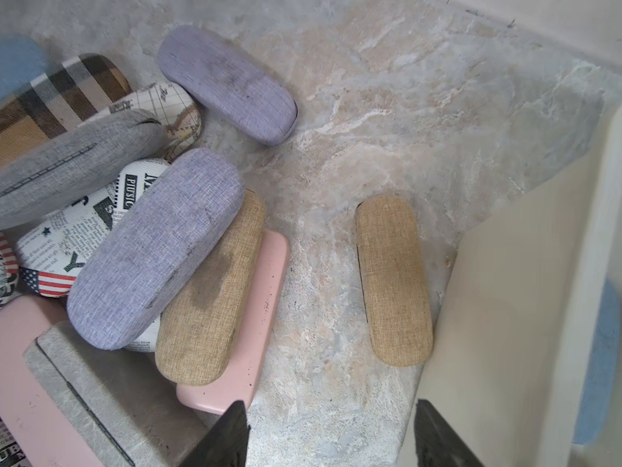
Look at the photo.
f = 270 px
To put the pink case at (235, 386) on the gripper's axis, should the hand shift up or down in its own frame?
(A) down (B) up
A
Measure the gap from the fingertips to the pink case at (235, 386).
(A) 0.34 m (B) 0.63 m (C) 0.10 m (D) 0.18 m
D
